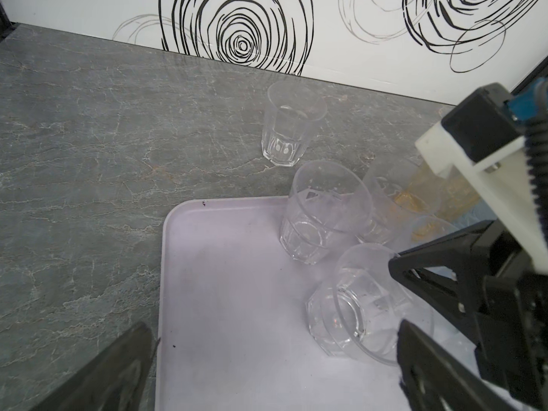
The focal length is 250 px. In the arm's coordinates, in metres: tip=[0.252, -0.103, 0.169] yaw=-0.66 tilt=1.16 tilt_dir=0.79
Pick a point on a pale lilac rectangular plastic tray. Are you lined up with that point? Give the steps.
Pale lilac rectangular plastic tray: at (240, 356)
Spot straight below the gripper: (224, 376)
Offset right in the picture ~ 0.014 m
Offset up in the picture ~ 0.015 m
Picture right, in the arm's axes = (cos(yaw), sin(yaw)) = (cos(-0.66), sin(-0.66)) = (0.790, -0.613)
Picture up, in the arm's axes = (-sin(yaw), cos(yaw)) = (0.613, 0.790)
Move = offset right * picture right + offset up * picture up = 0.014 * (0.790, -0.613) + 0.015 * (0.613, 0.790) = (0.020, 0.003) m
Goal = tip + move = (0.252, -0.103) + (0.020, 0.003) = (0.272, -0.100) m
Length of the move = sqrt(0.020**2 + 0.003**2) = 0.02022 m
Lined up (within 0.02 m)? 0.02022 >= 0.02, so no
